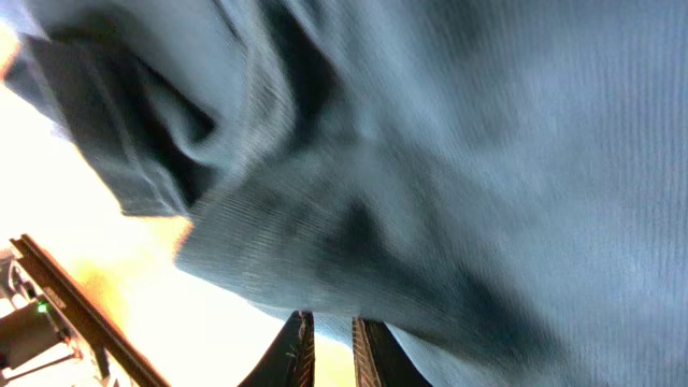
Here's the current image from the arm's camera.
For this image, is the camera closer to point (448, 151) or not, when compared with point (375, 348)? Write 1 for yes and 0 for no.
0
For this image, is the camera closer to point (120, 189) or not, when compared with point (605, 216)? Write 1 for yes and 0 for no.
0
For this image, is the camera closer to point (330, 203) or not, when compared with point (656, 281)? Write 1 for yes and 0 for no.
0
Kindly provide the distance between point (656, 281) and point (330, 203). Report lengths in cm. No need to be exact. Don't use digits.
Eight centimetres.
From where this photo was taken, how far away is point (534, 46), in cm? No need to be exact. Don't use digits.
Seven centimetres.
Tell me how far it is between point (120, 189) and point (534, 46). Report lengths in cm. No need to be exact. Don't use digits.
Sixteen centimetres.
Length of the straight line joining point (605, 216) and point (375, 348), in cm? No need to be exact. Don't use digits.
Six centimetres.
